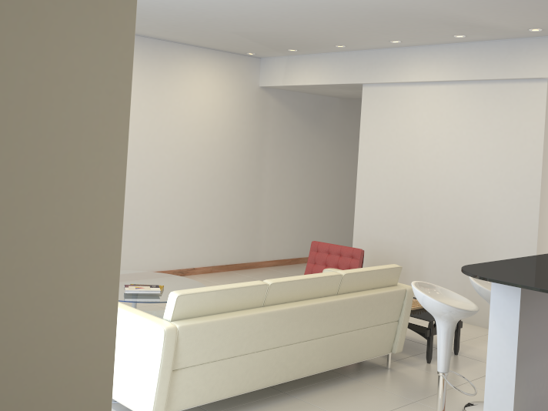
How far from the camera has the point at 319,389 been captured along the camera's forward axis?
213 inches

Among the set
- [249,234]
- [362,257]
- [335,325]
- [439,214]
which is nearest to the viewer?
[335,325]

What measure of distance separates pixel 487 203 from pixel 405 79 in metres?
1.82

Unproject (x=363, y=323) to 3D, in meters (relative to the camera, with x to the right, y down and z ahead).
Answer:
(0.72, 0.94, 5.55)

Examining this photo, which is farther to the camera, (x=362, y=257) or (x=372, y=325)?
(x=362, y=257)

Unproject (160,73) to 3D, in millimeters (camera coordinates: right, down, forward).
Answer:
(-1507, -1751, 8949)

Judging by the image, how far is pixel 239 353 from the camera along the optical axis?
184 inches

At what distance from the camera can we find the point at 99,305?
6.80ft

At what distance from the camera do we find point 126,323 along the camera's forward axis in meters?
4.44

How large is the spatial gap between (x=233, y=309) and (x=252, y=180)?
575 cm

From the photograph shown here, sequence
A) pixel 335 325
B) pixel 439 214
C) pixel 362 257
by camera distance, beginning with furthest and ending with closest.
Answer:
pixel 439 214, pixel 362 257, pixel 335 325

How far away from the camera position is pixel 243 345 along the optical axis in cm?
466

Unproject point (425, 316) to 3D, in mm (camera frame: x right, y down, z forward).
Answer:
(1363, 996, 6224)

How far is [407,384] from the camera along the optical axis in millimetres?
5667

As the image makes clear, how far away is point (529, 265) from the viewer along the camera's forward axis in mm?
4350

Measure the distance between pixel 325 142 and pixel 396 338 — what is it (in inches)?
229

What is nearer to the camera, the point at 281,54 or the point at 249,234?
the point at 281,54

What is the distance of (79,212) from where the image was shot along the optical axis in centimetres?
199

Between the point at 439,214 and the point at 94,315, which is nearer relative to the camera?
the point at 94,315

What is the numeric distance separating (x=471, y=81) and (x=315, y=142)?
3816 mm

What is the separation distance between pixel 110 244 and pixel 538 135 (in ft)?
20.1

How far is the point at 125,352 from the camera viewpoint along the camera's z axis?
4.45 meters

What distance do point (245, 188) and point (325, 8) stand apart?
14.2 ft
